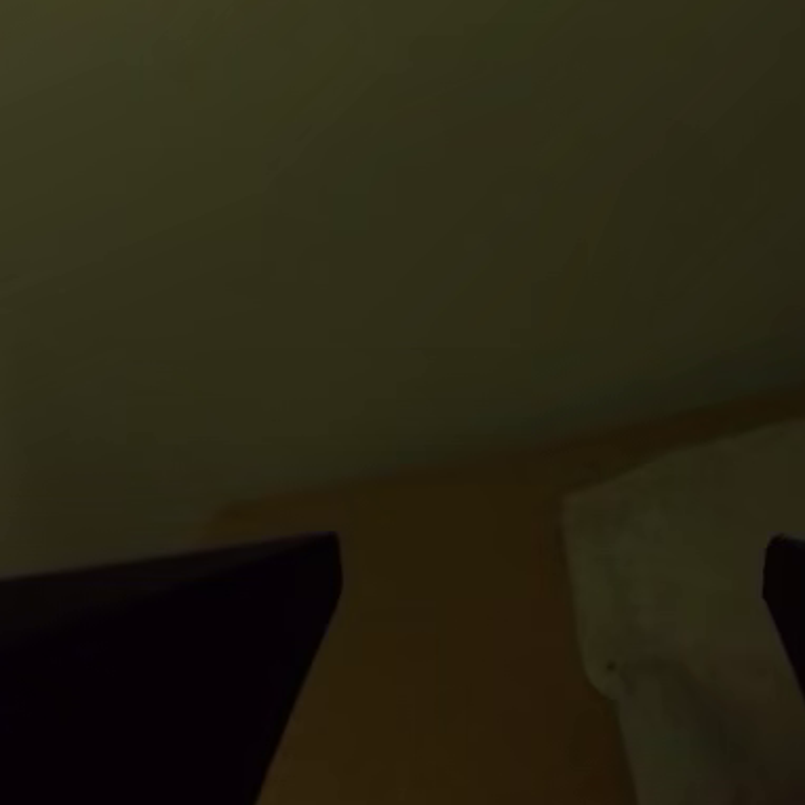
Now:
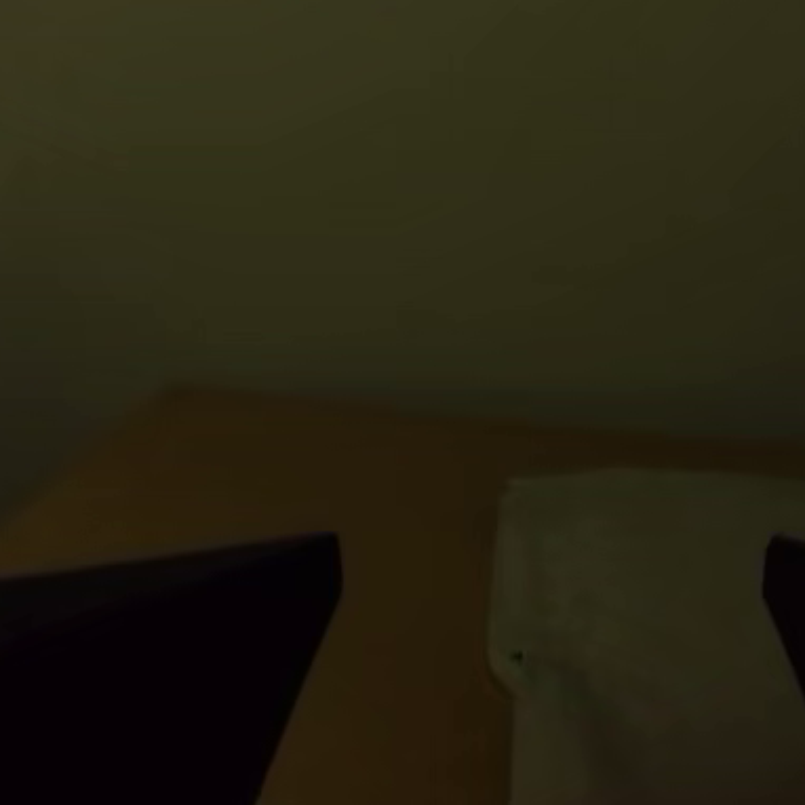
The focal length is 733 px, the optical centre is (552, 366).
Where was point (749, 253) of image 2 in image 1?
[729, 206]
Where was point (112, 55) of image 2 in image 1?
[68, 218]
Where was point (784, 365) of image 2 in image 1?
[800, 301]
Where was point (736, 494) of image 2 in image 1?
[788, 441]
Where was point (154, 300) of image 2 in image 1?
[183, 433]
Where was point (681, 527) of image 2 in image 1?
[743, 491]
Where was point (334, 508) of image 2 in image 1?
[405, 577]
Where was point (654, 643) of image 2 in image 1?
[743, 613]
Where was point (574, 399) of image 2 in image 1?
[609, 399]
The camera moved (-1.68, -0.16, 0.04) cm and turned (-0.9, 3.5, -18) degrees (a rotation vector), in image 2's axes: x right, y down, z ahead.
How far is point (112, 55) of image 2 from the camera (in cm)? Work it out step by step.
In image 1: (68, 218)
Lens distortion: too large to triangulate
Depth ≈ 47.8 cm
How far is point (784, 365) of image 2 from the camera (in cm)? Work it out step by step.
In image 1: (800, 301)
Lens distortion: too large to triangulate
Depth ≈ 60.3 cm
